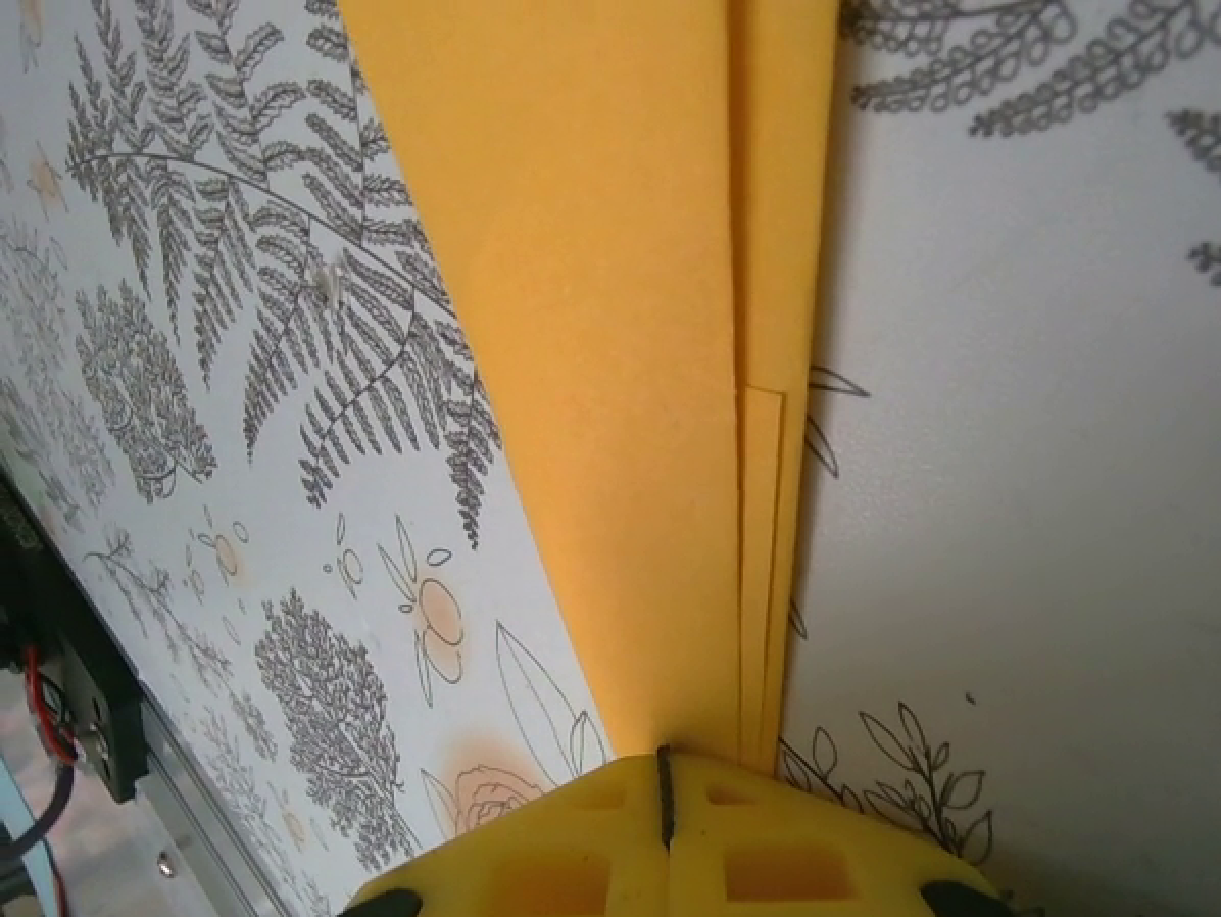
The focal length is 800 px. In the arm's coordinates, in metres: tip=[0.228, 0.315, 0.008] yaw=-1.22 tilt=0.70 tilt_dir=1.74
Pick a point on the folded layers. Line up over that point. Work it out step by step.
Folded layers: at (613, 307)
Where the gripper would land: (676, 787)
Gap right in the picture ≈ -0.003 m
Gap up in the picture ≈ 0.056 m
Picture right, in the arm's axes = (cos(yaw), sin(yaw)) = (cos(-1.22), sin(-1.22)) = (0.344, -0.939)
Picture up, in the arm's axes = (-sin(yaw), cos(yaw)) = (0.939, 0.344)
Move = gap right * picture right + gap up * picture up = -0.003 * (0.344, -0.939) + 0.056 * (0.939, 0.344) = (0.052, 0.022) m
Target = tip + move = (0.228, 0.315) + (0.052, 0.022) = (0.280, 0.337) m
Length of the move = sqrt(0.052^2 + 0.022^2) = 0.056 m
Lined up before moving (within 0.02 m)? 0.056 >= 0.02, so no
